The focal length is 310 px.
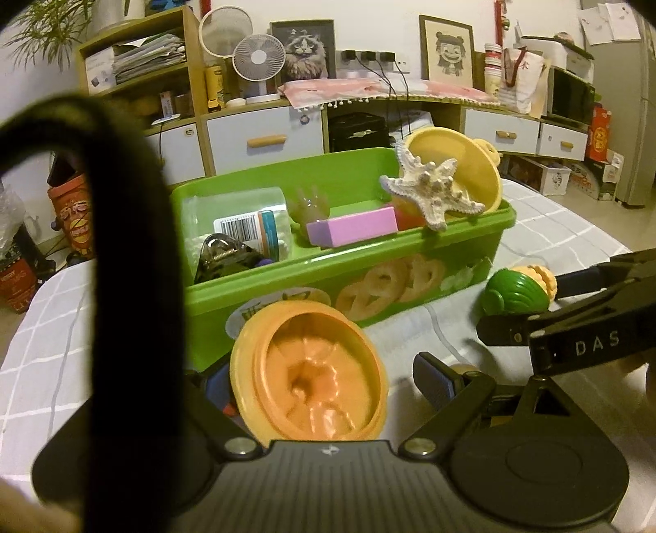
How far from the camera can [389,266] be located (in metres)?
0.171

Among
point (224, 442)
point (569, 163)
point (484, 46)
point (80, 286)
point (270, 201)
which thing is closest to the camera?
point (224, 442)

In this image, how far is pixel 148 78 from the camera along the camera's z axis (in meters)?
0.629

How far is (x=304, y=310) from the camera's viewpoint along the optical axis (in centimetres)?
14.8

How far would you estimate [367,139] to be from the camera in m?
0.888

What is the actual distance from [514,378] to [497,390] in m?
0.083

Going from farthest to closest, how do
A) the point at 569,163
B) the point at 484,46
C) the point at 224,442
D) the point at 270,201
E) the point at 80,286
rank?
the point at 569,163
the point at 484,46
the point at 80,286
the point at 270,201
the point at 224,442

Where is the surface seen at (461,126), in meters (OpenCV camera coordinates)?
(0.499, -0.592, 0.959)

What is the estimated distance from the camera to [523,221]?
315mm

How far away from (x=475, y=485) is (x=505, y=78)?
1.555m

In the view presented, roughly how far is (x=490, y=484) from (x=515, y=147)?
1417mm

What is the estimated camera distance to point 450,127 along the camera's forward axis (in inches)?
39.06

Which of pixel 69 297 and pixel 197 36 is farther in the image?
pixel 197 36

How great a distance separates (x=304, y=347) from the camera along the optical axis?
14.9 centimetres

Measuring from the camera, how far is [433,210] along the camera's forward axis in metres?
0.159

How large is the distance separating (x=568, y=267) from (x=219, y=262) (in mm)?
310

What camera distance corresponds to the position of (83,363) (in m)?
0.174

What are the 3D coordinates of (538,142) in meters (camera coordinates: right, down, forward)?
(0.966, -0.656, 1.051)

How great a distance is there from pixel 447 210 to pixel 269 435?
0.156 m

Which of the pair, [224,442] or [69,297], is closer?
[224,442]

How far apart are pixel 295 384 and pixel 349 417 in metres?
0.030

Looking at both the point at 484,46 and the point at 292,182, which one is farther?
the point at 484,46

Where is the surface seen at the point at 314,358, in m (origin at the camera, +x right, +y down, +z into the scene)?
(-0.007, 0.037, 0.150)
